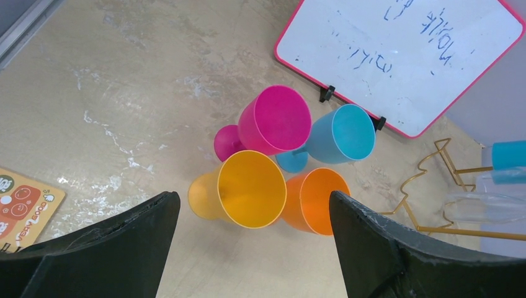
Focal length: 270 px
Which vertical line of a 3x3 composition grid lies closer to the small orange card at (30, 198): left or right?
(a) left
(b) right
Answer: a
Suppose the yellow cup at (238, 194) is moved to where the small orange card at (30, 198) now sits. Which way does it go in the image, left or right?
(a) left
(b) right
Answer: a
